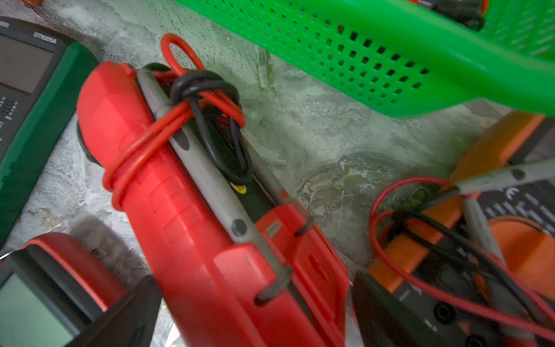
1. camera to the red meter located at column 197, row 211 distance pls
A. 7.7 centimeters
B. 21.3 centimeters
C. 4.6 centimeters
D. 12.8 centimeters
A
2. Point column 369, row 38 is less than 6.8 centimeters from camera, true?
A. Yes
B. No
B
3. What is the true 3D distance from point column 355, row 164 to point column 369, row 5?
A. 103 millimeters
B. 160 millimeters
A
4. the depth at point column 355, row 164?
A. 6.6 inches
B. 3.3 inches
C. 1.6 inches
A
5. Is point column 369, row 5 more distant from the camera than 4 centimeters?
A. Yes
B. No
A
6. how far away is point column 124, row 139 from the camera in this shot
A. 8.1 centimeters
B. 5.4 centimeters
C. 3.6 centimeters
A
